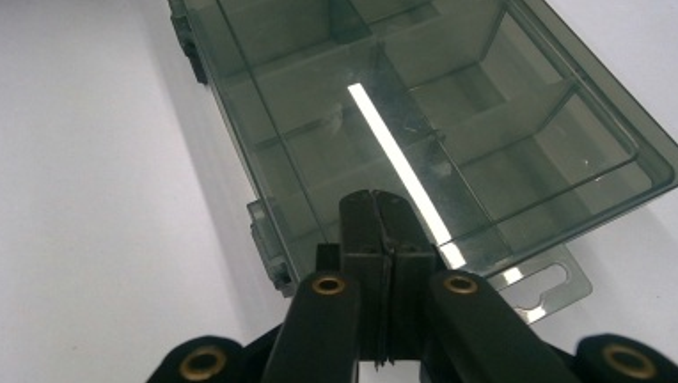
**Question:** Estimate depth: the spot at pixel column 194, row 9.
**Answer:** 17.3 cm.

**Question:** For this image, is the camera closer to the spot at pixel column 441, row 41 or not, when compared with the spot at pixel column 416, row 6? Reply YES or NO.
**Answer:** YES.

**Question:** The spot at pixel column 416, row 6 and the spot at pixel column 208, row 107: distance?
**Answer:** 12.4 cm.

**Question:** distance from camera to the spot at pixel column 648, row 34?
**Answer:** 20.9 cm.

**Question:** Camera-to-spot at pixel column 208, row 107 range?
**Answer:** 19.4 cm.

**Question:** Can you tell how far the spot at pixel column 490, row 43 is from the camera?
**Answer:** 18.8 cm.

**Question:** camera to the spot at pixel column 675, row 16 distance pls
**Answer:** 21.4 cm.

